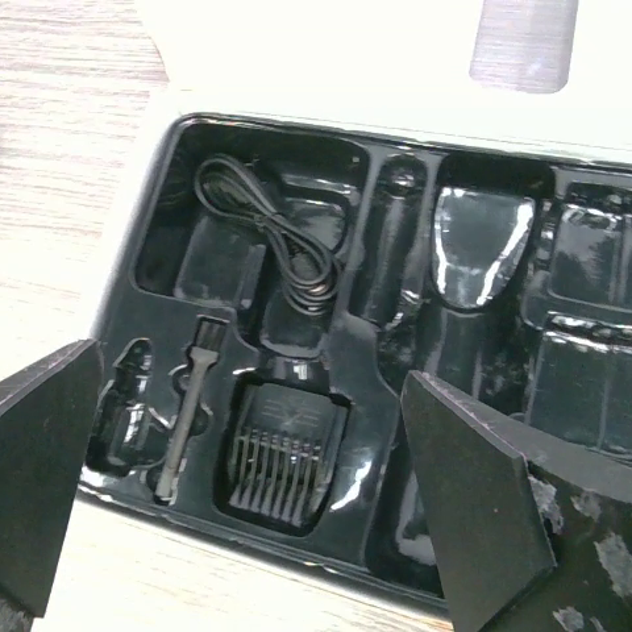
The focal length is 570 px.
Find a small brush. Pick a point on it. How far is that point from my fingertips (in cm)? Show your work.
Where the fingertips would meet: pixel (241, 382), depth ≈ 14.9 cm
Small brush: pixel (213, 328), depth ≈ 25.9 cm
Ahead = object depth - fingertip depth = 25.9 - 14.9 = 11.0 cm
Right of the fingertips ≈ -1.5 cm
Down from the fingertips ≈ -1.2 cm
Straight-line distance = √(ahead² + right² + down²) = √(11.0² + (-1.5)² + (-1.2)²) = 11.2 cm
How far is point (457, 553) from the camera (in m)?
0.110
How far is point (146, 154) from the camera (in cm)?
28.5
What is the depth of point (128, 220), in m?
0.278
